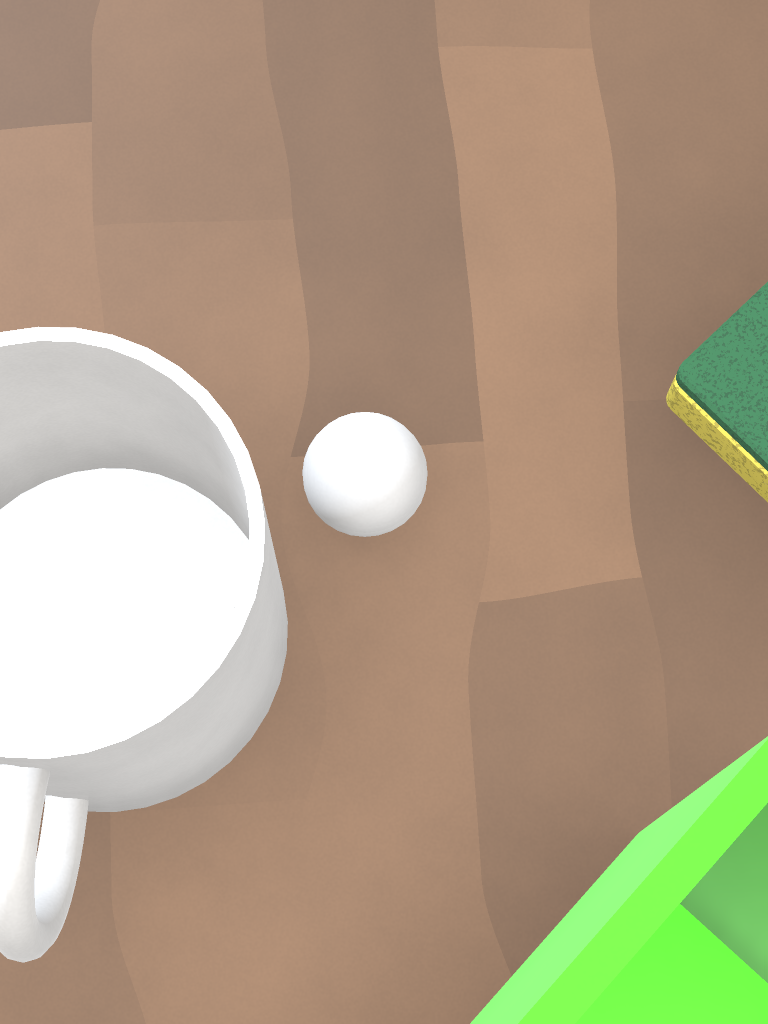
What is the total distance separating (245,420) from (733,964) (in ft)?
0.576

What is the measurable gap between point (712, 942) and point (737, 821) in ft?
0.554

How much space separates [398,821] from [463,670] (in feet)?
0.129

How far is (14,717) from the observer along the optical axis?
478 millimetres

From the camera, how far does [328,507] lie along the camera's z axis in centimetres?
47.2

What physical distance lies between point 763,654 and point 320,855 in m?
0.117

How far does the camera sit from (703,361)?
479mm

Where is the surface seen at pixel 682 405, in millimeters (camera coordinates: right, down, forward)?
(73, -26, 490)

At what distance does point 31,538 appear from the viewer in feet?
1.602

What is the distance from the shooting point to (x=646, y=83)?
52.3 cm

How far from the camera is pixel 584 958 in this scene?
302mm

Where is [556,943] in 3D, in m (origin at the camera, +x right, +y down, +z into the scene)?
(0.034, 0.085, 0.397)

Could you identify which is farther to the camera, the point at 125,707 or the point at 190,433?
the point at 125,707

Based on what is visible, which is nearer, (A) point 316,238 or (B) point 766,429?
(B) point 766,429

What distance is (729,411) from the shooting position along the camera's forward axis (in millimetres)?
476

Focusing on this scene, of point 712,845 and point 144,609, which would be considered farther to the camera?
point 144,609

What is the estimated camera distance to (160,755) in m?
0.415
